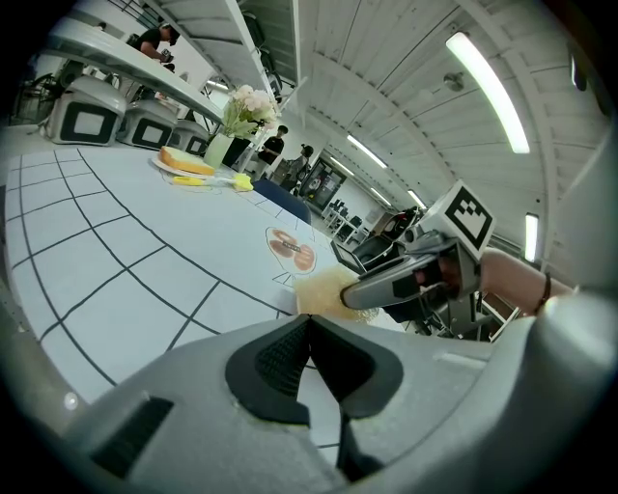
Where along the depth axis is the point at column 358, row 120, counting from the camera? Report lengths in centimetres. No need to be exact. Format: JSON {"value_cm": 270}
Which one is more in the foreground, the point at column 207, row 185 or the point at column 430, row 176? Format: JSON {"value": "point at column 207, row 185"}
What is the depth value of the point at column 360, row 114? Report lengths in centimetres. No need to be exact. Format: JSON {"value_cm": 247}
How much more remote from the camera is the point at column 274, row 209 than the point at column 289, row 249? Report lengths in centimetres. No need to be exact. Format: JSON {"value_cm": 18}
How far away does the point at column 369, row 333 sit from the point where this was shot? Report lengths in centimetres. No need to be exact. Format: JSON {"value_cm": 7}
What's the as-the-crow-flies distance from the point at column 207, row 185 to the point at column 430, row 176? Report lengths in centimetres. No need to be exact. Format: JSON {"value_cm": 415}
